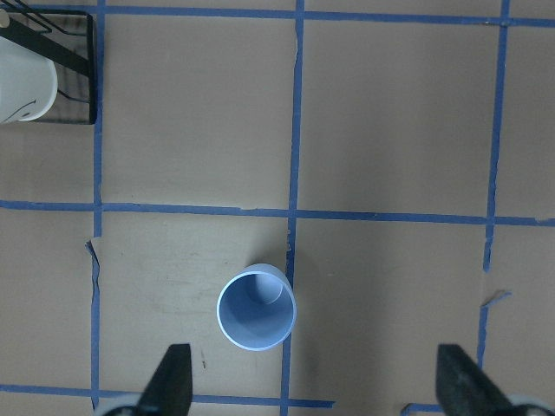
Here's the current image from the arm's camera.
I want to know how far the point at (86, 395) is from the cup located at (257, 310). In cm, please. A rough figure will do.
25 cm
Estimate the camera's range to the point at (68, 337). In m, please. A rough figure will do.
Maybe 0.50 m.
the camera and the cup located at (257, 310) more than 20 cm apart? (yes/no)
Yes
